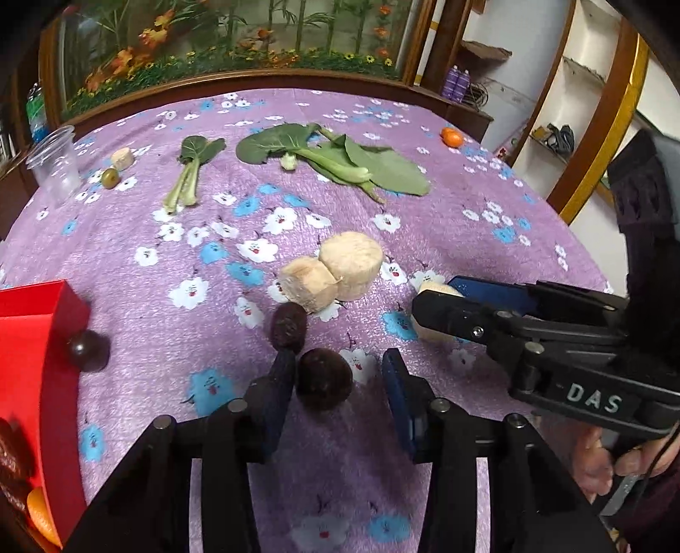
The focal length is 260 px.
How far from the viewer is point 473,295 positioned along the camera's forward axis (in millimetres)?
145

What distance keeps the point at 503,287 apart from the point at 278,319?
0.127 meters

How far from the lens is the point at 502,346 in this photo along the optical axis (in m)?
0.081

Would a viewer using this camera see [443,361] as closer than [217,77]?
Yes

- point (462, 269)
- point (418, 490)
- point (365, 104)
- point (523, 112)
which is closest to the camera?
point (418, 490)

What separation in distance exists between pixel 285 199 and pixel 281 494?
0.196 meters

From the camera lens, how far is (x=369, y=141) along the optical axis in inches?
12.66

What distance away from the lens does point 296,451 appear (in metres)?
0.101

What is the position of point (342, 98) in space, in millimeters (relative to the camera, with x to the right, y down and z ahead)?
(7, -412, 464)

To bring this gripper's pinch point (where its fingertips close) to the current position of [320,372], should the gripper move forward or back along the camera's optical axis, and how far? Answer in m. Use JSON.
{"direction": "back", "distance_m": 0.022}

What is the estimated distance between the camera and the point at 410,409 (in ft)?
0.251

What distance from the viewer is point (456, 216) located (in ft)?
0.792

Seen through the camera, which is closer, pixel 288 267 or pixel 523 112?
pixel 288 267

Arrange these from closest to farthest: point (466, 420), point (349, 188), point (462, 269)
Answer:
point (466, 420) < point (462, 269) < point (349, 188)

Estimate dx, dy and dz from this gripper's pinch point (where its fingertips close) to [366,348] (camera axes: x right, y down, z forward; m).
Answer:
(0.015, -0.001, 0.009)

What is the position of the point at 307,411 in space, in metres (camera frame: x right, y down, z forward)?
(-0.015, 0.060, 0.114)

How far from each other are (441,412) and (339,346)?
73mm

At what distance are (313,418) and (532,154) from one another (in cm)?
149.3

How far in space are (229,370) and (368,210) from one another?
16.4cm

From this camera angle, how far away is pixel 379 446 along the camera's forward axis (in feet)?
0.354

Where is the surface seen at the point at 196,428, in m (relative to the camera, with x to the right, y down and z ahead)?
(-0.044, 0.044, 0.064)

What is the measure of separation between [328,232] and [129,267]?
15.0 cm

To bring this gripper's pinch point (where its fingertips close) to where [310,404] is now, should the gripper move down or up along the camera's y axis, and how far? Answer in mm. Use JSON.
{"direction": "down", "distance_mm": 18}

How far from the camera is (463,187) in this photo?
0.291 m

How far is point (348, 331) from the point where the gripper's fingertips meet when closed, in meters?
0.017

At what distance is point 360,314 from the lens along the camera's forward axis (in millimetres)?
152

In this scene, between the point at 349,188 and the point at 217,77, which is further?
the point at 217,77
